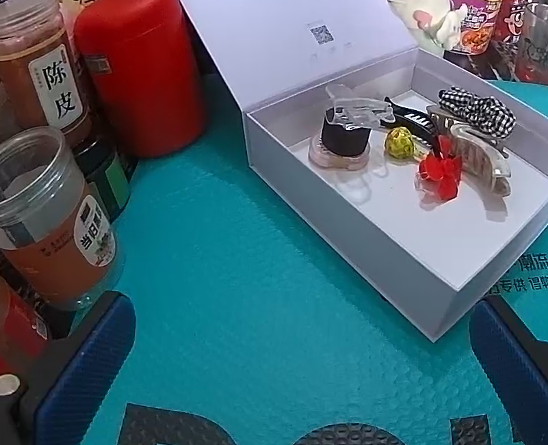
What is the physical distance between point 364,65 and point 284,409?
313mm

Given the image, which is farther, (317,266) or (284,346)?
(317,266)

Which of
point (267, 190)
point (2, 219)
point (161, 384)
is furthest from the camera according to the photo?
point (267, 190)

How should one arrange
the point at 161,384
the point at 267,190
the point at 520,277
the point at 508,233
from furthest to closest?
the point at 267,190 > the point at 508,233 > the point at 520,277 > the point at 161,384

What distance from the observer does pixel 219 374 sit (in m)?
0.251

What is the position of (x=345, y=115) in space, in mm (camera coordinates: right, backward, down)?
(59, -335, -88)

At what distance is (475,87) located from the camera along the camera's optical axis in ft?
1.214

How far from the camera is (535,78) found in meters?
0.438

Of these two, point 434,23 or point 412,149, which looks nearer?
point 412,149

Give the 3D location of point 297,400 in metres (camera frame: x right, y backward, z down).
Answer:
(0.013, -0.236, 0.107)

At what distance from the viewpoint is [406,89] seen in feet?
1.437

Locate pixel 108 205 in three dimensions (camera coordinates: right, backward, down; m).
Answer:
(-0.139, -0.335, -0.012)

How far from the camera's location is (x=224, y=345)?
0.870 feet

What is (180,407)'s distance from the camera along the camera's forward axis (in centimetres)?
23.7

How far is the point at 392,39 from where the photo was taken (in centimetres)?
39.5

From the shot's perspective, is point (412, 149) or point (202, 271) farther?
point (412, 149)

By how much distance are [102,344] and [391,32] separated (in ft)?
1.357

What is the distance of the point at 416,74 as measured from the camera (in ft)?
1.397

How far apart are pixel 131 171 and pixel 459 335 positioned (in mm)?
316

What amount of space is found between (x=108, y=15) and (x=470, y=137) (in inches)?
12.72

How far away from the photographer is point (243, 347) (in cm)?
26.3

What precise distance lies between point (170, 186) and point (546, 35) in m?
0.461

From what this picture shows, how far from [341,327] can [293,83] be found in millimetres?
210
